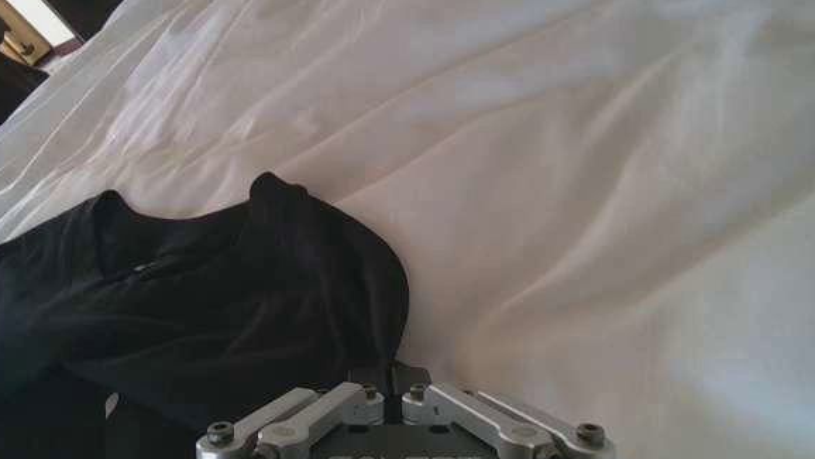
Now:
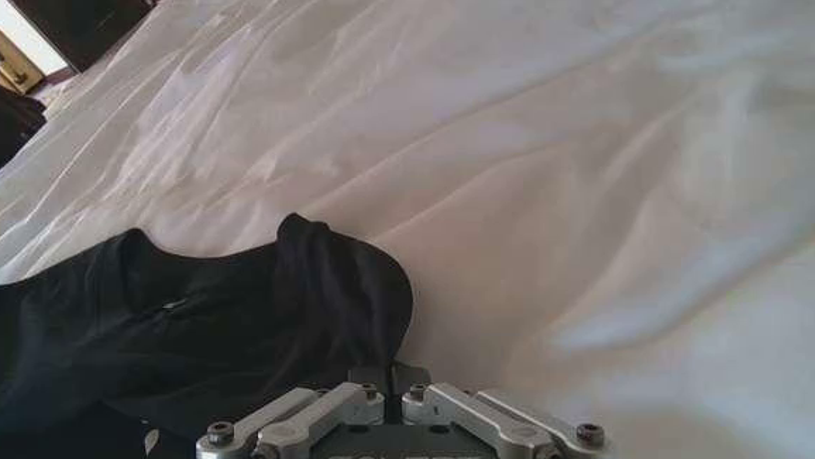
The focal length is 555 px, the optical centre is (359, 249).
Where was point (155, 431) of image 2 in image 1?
[116, 394]
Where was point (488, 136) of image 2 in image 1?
[470, 88]
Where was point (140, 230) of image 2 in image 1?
[115, 192]
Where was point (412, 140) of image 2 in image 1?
[392, 95]
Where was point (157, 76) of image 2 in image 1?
[147, 39]
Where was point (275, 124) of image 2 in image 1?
[256, 83]
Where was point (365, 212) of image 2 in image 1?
[339, 170]
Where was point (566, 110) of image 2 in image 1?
[553, 60]
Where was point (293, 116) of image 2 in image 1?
[275, 73]
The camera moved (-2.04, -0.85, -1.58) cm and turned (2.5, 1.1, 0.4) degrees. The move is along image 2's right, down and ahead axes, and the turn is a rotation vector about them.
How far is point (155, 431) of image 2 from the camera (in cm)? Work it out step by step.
Match in image 1: (116, 394)
Lens distortion: small
Without the rotation = (116, 394) rotated by (-2.5, -1.1, -0.4) degrees = (101, 423)
Parallax in x = 101 - 155 = -54 px
Pixels from centre = 101 - 359 = -258 px
Depth = (focal length × move right - pixels from centre × move ahead) / parallax = (555 × (-2.04) - (-258) × (-1.58)) / (-54) = (-1132.2 - 407.64) / (-54) = -1539.84 / (-54) = 28.5 cm
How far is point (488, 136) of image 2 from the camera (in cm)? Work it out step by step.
Match in image 1: (470, 88)
Lens distortion: small
Without the rotation = (470, 88) rotated by (-2.5, -1.1, -0.4) degrees = (457, 114)
Parallax in x = 457 - 488 = -31 px
Pixels from centre = 457 - 359 = 98 px
Depth = (focal length × move right - pixels from centre × move ahead) / parallax = (555 × (-2.04) - 98 × (-1.58)) / (-31) = (-1132.2 - (-154.84)) / (-31) = -977.36 / (-31) = 31.5 cm
